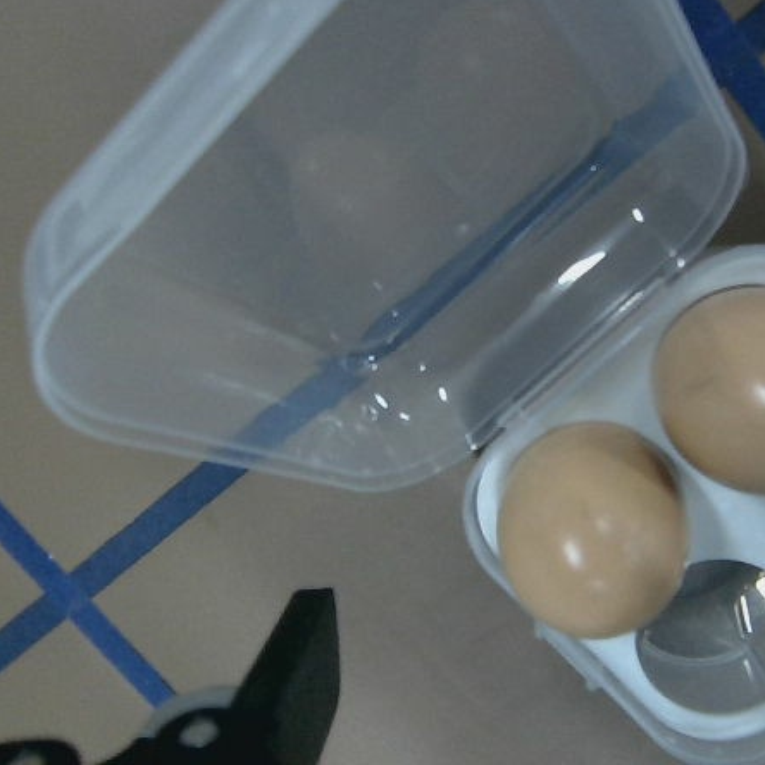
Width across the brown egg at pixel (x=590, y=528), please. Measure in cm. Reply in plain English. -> The real-world width of the brown egg at pixel (x=590, y=528) is close to 4.0cm.
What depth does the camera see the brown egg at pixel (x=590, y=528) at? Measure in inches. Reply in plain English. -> The brown egg at pixel (x=590, y=528) lies at roughly 6.3in from the camera.
